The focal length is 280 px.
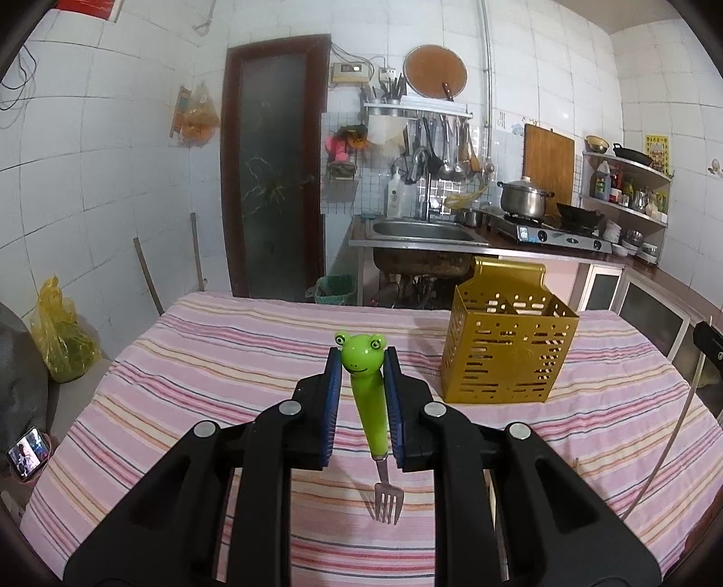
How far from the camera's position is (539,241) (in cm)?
107.0

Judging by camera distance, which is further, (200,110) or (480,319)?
(200,110)

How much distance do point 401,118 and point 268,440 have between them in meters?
1.52

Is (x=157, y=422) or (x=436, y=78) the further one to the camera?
(x=436, y=78)

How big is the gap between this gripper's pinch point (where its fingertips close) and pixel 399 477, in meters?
0.18

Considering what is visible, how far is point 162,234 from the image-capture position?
1258 mm

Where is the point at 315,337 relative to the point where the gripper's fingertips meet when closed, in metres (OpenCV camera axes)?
(-0.073, 0.044, 0.301)

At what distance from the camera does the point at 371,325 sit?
471mm

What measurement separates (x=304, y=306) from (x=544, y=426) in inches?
17.54

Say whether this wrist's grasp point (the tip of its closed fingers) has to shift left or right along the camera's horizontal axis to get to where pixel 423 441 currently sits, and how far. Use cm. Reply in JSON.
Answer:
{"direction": "right", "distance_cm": 1.7}

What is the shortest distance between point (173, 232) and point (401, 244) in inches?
51.72

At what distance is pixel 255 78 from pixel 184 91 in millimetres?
459

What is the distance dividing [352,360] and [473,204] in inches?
62.65

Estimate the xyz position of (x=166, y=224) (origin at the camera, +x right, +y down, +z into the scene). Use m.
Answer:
(-1.110, -0.360, 1.275)

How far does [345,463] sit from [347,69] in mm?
1672

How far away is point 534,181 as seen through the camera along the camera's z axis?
55.34 inches

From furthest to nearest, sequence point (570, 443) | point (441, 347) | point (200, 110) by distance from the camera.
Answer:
point (200, 110)
point (441, 347)
point (570, 443)

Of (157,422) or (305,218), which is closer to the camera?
(157,422)

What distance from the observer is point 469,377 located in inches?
11.84

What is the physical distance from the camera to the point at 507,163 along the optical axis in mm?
1387

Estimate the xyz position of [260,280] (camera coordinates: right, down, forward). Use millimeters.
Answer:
(-666, -51, 1764)

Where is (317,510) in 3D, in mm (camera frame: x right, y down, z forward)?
(-38, 194, 184)

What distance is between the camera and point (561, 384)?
318 millimetres

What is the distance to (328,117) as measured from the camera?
4.361ft

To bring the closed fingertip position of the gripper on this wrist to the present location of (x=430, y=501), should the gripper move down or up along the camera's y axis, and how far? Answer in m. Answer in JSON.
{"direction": "down", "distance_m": 0.160}

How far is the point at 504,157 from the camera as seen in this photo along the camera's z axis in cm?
137.2

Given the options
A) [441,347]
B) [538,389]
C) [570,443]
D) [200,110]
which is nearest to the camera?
[570,443]
